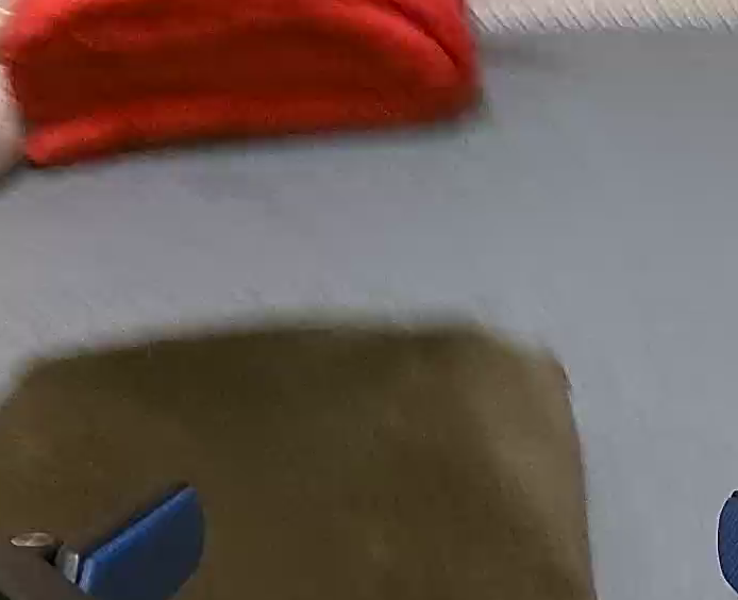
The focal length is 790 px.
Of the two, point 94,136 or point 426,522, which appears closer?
point 426,522

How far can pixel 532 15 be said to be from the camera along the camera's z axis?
1.353 meters

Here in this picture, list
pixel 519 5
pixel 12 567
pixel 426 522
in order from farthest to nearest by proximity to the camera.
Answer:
1. pixel 519 5
2. pixel 426 522
3. pixel 12 567

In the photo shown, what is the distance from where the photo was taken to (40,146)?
95.0 cm

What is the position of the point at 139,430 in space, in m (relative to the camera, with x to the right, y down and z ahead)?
(-0.115, 0.064, 0.384)

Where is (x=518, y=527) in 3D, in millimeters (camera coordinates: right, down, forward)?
(59, 91, 308)

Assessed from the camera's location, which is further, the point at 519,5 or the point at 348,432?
the point at 519,5

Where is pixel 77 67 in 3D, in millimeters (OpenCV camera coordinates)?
(-354, -275, 885)

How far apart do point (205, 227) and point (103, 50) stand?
0.293 meters

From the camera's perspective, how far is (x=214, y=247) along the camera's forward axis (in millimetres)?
711

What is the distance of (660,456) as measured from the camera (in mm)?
407

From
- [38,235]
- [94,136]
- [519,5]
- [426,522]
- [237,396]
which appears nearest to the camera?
[426,522]

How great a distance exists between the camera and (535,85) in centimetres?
103.7

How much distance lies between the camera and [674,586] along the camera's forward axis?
331 mm

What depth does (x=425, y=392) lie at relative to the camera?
0.372 m

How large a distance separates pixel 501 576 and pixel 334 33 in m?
0.679

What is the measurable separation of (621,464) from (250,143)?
67.6 centimetres

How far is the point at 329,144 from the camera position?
91.8 centimetres

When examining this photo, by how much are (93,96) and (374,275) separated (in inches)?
19.76

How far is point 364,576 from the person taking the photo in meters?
0.306

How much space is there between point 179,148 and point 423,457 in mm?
726

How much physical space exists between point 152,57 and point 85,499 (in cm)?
65.0
